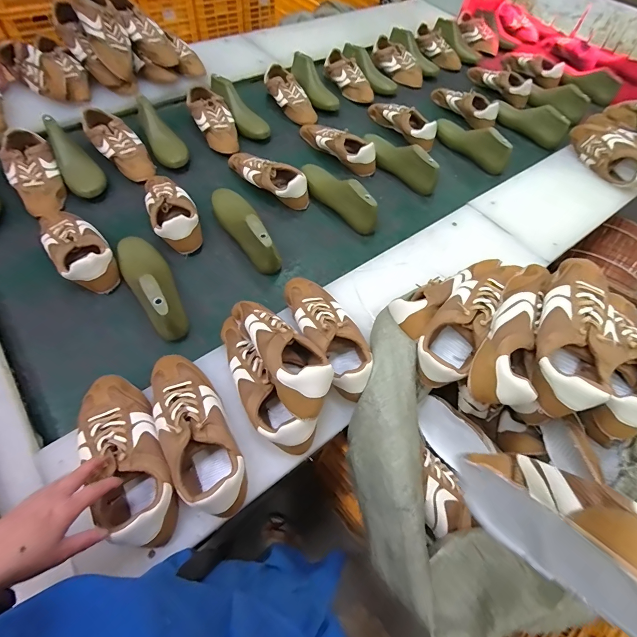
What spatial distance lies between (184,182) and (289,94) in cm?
47.6

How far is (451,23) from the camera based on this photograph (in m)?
1.464

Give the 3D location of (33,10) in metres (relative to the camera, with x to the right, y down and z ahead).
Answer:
(-1.541, -1.667, 1.898)

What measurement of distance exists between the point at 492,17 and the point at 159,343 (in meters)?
1.913

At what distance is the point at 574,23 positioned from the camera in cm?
133.2

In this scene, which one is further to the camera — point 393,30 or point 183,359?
point 393,30

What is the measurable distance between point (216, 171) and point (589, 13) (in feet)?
4.856

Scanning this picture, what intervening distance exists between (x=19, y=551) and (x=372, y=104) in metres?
1.326

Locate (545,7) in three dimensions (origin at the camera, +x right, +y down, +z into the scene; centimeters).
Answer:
(87.1, -119.3, 134.4)

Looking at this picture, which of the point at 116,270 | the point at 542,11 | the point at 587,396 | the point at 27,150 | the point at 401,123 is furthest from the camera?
the point at 542,11

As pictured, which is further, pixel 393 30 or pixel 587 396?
pixel 393 30

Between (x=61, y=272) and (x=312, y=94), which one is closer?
(x=61, y=272)

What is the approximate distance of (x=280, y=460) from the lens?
1.743 ft

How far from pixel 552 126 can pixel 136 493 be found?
143.2cm

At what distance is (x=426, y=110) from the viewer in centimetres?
125.0

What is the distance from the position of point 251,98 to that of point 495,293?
100.8cm

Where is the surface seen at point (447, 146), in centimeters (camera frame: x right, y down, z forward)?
(40.5, -54.2, 110.4)

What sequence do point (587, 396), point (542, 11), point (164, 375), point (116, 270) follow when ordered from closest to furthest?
point (587, 396)
point (164, 375)
point (116, 270)
point (542, 11)

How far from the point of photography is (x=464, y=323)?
21.59 inches

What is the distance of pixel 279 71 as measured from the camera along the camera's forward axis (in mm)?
1137

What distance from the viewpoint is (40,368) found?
0.629 metres

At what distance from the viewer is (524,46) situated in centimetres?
160.3

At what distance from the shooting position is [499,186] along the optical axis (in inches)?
37.31
